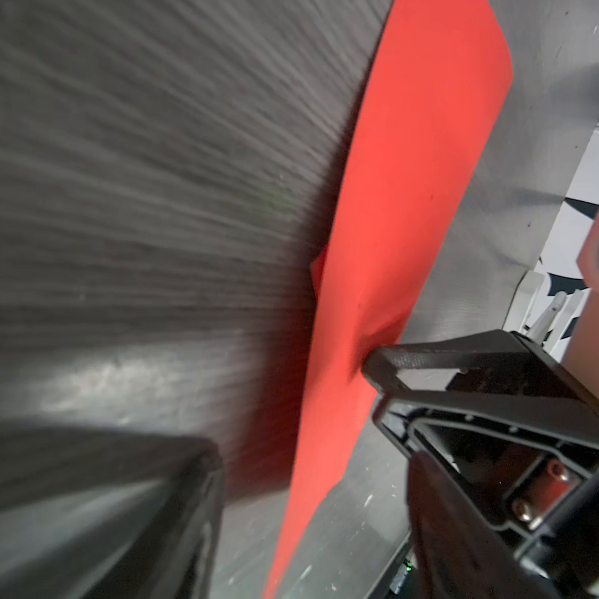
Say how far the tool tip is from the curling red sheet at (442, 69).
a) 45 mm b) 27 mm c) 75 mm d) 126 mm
d
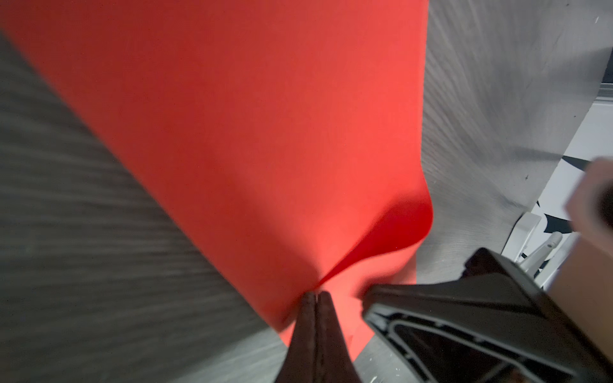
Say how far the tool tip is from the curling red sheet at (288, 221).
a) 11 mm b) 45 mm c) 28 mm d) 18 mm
b
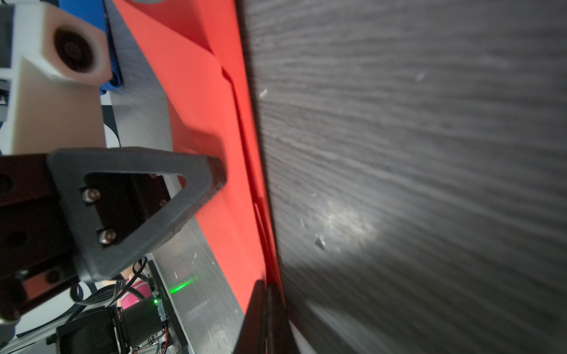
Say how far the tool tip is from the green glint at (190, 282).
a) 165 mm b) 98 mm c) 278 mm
a
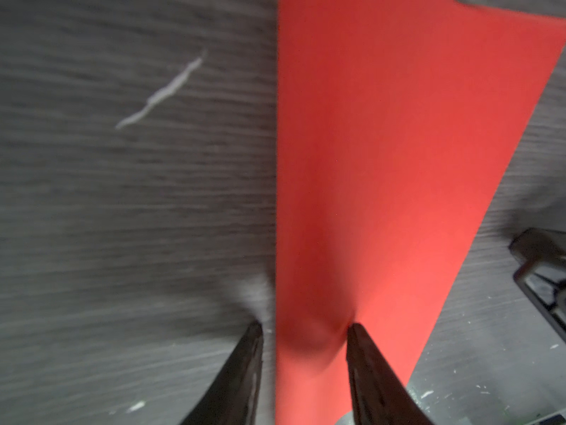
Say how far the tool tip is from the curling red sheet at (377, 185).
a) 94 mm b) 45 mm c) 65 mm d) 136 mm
c
